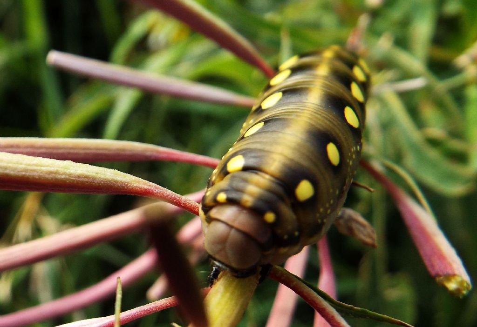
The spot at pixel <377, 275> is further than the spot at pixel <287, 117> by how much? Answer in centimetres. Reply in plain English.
4.2 cm farther.

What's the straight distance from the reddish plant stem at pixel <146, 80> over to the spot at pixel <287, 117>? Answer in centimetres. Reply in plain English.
My estimate is 3.2 cm.

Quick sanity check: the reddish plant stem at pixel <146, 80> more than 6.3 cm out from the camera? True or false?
true

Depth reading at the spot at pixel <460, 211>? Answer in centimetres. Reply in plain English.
I'd estimate 10.4 cm.

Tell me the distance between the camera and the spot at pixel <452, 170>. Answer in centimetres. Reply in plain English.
Around 9.2 cm.

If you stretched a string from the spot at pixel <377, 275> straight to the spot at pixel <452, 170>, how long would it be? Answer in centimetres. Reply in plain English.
Close to 1.7 cm.

